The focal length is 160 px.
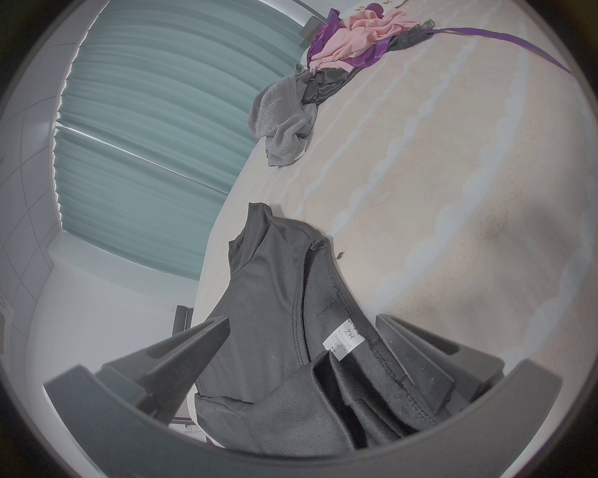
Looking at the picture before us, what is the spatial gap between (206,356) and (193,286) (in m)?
2.90

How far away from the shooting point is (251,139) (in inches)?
50.54

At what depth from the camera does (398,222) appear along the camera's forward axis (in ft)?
0.34

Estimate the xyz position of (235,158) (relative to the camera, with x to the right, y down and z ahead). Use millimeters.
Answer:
(-593, -758, 1374)

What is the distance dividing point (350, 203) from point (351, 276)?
68 millimetres

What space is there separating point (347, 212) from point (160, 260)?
110.86 inches

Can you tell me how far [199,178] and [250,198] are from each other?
4.356ft

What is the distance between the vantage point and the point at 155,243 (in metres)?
1.76

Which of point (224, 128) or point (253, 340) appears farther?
point (224, 128)

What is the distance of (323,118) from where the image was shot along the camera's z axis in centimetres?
26.3

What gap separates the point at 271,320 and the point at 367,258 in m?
0.13

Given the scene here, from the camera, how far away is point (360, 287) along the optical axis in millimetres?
112

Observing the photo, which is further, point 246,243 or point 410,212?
point 246,243

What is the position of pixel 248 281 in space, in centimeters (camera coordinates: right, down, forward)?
(-8.3, 7.0, 25.8)

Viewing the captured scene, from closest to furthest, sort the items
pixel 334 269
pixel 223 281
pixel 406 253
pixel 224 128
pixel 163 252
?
1. pixel 406 253
2. pixel 334 269
3. pixel 223 281
4. pixel 224 128
5. pixel 163 252

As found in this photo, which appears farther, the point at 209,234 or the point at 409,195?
the point at 209,234

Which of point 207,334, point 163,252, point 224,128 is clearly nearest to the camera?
point 207,334

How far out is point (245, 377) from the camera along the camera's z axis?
6.95 inches

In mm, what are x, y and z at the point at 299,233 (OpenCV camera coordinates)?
(1, -6, 172)

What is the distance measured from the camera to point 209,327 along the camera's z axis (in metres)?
0.07

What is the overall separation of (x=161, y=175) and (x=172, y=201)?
0.33 m

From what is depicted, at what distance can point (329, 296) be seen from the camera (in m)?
0.13

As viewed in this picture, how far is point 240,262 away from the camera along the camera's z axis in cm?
31.7
